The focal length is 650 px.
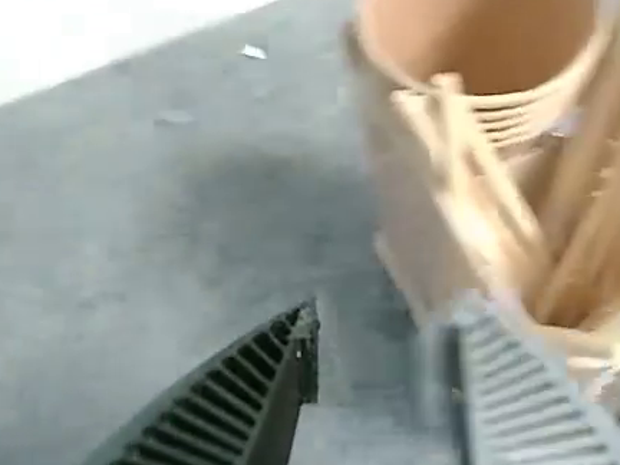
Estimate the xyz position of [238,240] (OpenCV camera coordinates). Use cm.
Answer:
(-4.1, 0.4, 37.4)

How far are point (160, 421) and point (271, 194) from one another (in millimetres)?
294

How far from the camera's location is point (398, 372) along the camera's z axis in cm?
32.0

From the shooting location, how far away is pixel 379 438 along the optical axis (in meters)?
0.31

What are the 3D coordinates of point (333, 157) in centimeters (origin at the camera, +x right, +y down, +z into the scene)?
(1.4, -4.6, 39.1)

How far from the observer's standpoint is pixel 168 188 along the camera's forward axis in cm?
40.3

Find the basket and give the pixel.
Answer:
[432,250]

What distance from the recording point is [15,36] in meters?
0.43

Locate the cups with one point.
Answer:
(480, 13)

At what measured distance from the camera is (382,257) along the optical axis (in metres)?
0.34

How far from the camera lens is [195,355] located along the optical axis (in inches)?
13.49

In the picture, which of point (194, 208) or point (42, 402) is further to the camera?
point (194, 208)

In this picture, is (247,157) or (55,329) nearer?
(55,329)

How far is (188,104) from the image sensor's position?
0.44 m

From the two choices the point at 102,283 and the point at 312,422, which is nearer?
the point at 312,422

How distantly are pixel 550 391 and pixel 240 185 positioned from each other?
312 millimetres

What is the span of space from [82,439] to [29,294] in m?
0.10

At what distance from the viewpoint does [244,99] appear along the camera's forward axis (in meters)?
0.43

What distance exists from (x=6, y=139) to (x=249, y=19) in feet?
0.61
